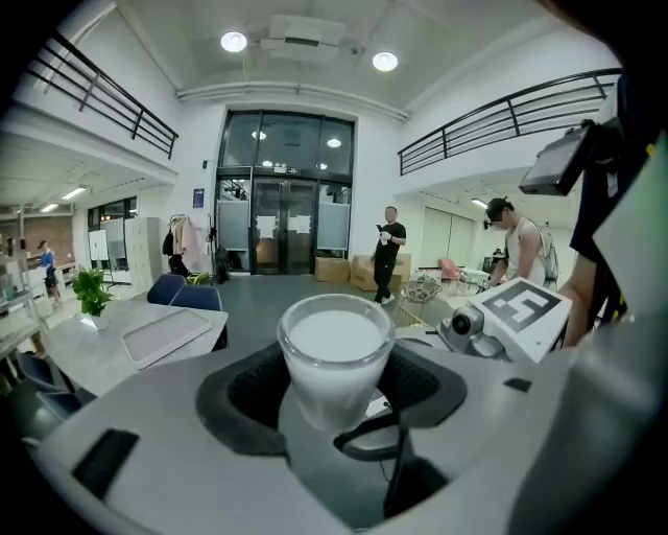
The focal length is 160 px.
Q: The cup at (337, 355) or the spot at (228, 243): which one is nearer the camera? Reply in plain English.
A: Closer: the cup at (337, 355)
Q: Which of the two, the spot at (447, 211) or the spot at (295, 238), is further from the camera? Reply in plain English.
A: The spot at (447, 211) is farther.
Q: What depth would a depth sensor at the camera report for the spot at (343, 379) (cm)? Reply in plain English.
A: It's about 7 centimetres away.
